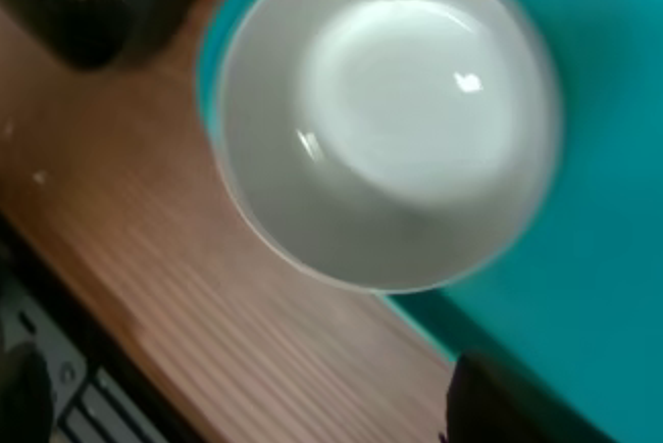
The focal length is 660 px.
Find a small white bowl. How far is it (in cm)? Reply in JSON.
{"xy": [388, 109], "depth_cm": 26.7}
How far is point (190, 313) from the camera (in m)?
0.33
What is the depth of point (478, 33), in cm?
24.7
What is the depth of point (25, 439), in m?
0.09
